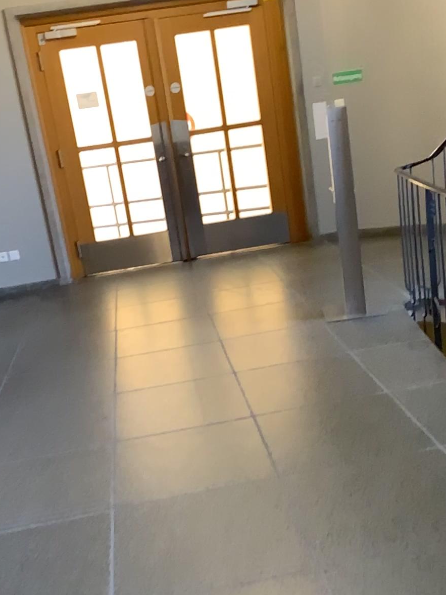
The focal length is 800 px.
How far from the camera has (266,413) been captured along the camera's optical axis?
393cm

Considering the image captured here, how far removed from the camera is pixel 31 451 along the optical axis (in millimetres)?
3881

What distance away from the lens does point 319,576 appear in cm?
256

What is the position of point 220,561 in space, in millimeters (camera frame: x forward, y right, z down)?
(2727, -7, 902)

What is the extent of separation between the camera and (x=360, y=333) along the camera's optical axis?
4.81 meters

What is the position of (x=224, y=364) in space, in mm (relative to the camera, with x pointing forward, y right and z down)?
(4719, 11, 392)

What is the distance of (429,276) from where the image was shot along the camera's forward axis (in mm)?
4576

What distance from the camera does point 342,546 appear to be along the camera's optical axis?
2.71 meters

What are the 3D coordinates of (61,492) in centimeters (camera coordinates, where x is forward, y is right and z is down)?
(340, -68, 83)

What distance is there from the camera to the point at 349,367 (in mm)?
4347

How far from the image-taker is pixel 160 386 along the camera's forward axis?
4.52 metres

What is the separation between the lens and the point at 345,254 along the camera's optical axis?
4.87 m
